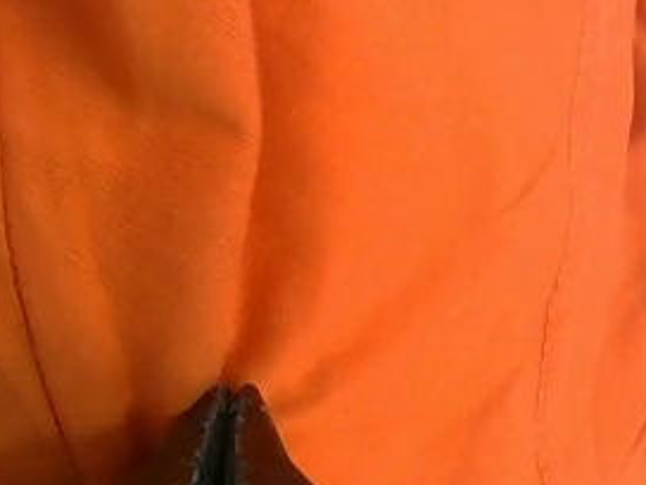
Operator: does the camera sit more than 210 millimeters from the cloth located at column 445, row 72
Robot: Nope
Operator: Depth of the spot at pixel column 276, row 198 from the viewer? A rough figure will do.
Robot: 144 millimeters
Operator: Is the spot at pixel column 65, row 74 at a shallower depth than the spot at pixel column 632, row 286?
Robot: Yep
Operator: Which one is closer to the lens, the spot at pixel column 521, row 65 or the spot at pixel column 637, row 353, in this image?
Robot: The spot at pixel column 521, row 65
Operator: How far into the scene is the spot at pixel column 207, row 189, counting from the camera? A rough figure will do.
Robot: 133 millimeters
